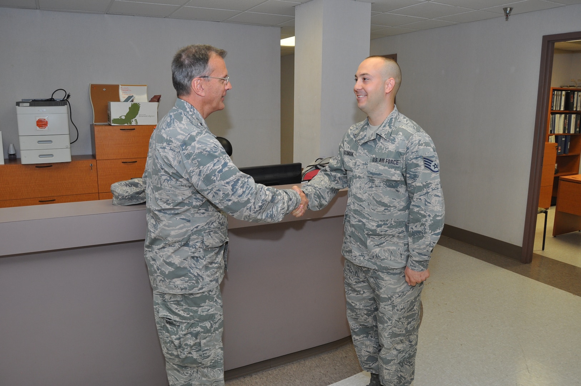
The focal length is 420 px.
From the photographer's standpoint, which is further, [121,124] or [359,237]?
[121,124]

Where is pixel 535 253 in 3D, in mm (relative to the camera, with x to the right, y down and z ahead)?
(2754, 678, 4746)

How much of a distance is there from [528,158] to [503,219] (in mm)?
725

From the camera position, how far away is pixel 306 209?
82.5 inches

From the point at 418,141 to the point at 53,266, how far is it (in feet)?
5.74

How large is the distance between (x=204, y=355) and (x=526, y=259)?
3882 millimetres

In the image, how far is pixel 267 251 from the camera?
2.44 metres

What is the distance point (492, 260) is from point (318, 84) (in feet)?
8.72

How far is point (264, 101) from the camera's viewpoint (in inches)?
212

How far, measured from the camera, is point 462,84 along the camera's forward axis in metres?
4.92

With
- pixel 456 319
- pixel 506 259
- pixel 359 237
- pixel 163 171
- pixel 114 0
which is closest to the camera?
pixel 163 171

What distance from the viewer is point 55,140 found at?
397 cm

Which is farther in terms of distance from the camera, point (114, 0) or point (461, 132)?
point (461, 132)

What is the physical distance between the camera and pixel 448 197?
527 cm

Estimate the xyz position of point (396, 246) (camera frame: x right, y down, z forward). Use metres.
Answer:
(0.48, 0.24, 1.93)

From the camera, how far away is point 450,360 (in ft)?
8.79

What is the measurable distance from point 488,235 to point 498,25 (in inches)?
90.3

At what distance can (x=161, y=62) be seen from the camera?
15.6ft

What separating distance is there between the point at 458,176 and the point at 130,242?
165 inches

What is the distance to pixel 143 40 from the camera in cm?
463

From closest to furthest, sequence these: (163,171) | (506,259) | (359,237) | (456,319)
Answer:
(163,171)
(359,237)
(456,319)
(506,259)

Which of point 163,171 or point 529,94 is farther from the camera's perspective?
point 529,94

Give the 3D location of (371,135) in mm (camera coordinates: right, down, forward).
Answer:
(376, -268, 1969)
